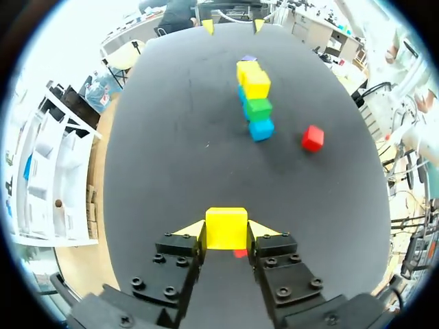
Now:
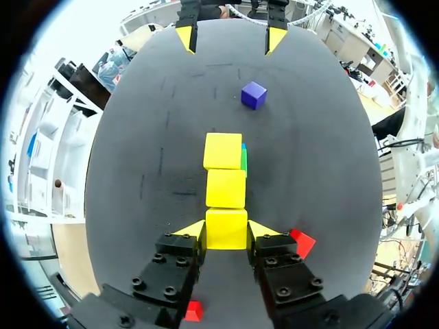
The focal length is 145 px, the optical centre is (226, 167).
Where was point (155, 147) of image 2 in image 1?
[183, 100]
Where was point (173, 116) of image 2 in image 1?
[193, 82]
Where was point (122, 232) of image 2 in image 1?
[153, 176]
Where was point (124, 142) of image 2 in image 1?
[151, 106]
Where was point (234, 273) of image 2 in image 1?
[275, 177]
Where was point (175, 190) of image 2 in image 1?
[208, 121]
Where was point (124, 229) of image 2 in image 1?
[156, 172]
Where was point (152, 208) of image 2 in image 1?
[188, 139]
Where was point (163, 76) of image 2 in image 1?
[174, 64]
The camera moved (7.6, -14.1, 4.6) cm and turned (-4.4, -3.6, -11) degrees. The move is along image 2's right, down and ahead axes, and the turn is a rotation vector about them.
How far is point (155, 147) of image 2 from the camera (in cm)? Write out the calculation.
Match in image 1: (183, 100)
Lens distortion: too large to triangulate
Depth by eye: about 22.1 cm
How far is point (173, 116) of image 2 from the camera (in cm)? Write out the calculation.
Match in image 1: (193, 82)
Lens distortion: too large to triangulate
Depth by eye: about 23.1 cm
